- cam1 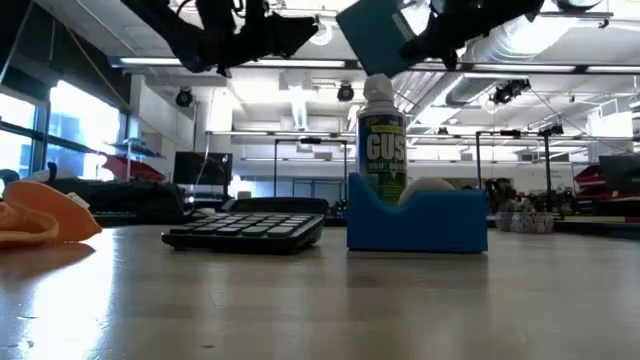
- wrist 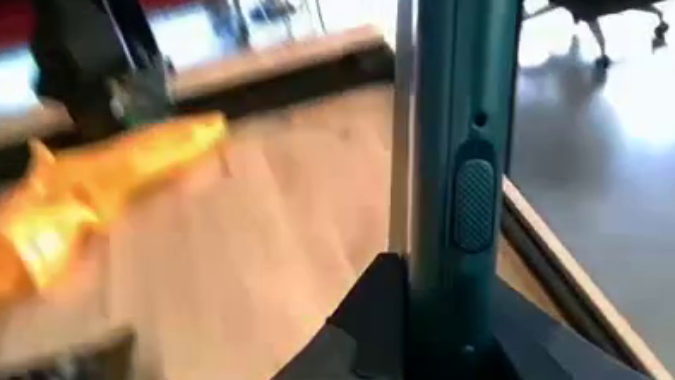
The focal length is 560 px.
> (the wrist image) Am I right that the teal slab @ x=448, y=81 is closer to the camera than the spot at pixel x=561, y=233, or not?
Yep.
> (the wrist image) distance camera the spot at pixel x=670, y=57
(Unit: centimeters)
About 213.5 centimetres.
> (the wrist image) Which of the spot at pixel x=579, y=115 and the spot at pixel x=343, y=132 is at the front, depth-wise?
The spot at pixel x=343, y=132.
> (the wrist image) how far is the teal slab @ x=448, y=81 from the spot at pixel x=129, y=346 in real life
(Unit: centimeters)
About 46.0 centimetres.
